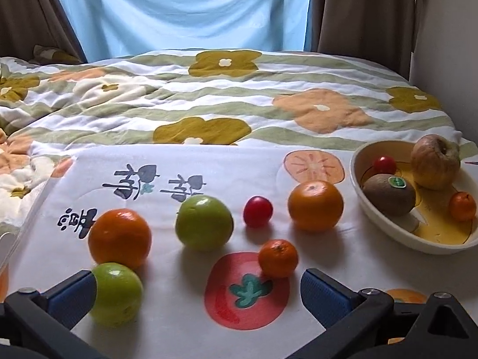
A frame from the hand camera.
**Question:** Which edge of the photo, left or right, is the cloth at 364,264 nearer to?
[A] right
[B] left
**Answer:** A

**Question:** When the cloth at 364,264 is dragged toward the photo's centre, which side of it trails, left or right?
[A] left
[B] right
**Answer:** B

